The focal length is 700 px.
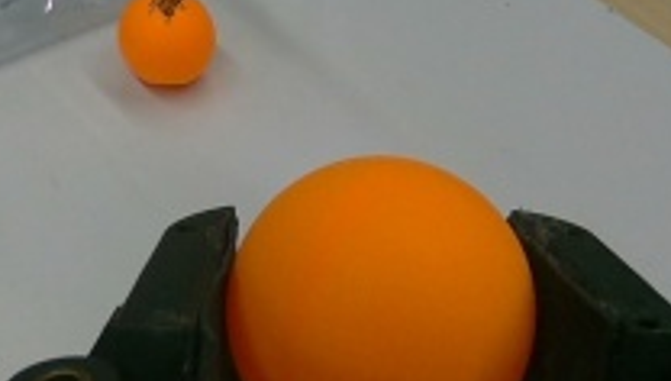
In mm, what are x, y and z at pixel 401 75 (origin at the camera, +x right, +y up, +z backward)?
(31, 53, -334)

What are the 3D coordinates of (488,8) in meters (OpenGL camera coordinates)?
(0.080, 0.096, -0.377)

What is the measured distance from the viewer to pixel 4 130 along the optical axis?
0.28 meters

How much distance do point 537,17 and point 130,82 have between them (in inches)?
8.40

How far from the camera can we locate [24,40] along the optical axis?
0.31 metres

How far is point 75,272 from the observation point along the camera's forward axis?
24.4cm

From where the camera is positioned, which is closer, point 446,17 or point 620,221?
point 620,221

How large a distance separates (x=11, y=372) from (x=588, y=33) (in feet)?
1.04

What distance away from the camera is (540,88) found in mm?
344

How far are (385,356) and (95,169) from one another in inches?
8.82

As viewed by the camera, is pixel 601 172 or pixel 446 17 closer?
pixel 601 172

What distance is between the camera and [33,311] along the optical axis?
9.16 inches

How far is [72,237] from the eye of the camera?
0.25 metres

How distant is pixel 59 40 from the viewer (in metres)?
0.31

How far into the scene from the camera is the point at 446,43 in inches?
13.90

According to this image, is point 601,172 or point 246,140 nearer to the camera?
point 246,140

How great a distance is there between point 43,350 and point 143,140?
0.316 feet
